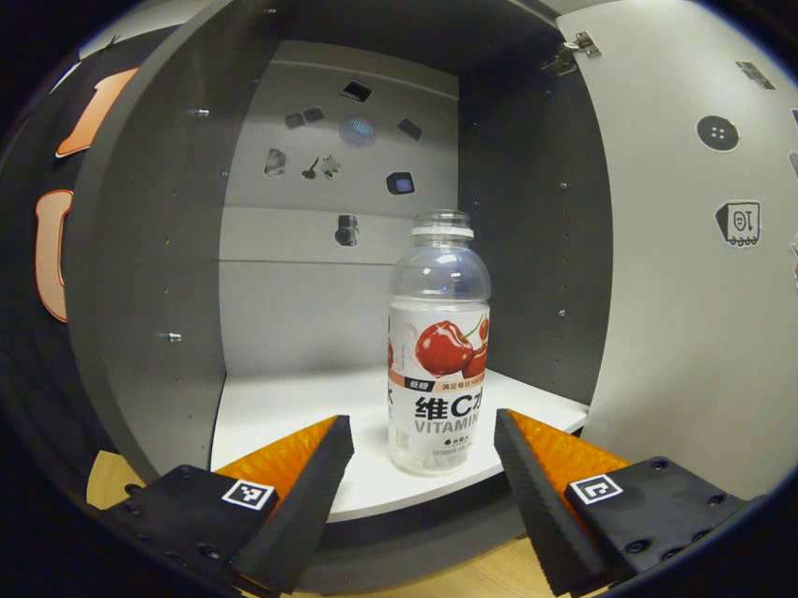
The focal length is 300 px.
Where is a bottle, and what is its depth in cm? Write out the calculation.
Position in the image: (438, 326)
Edges: (387, 341), (487, 343)
Span in the image = √((487 - 387)² + (343 - 341)²) = 100 px
Actual span ≈ 6.1 cm
Depth = focal length · actual span / span in the image = 300 · 6.1 / 100 = 18.3 cm
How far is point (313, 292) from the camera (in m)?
0.386
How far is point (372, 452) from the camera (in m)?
0.204
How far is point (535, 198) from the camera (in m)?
0.349
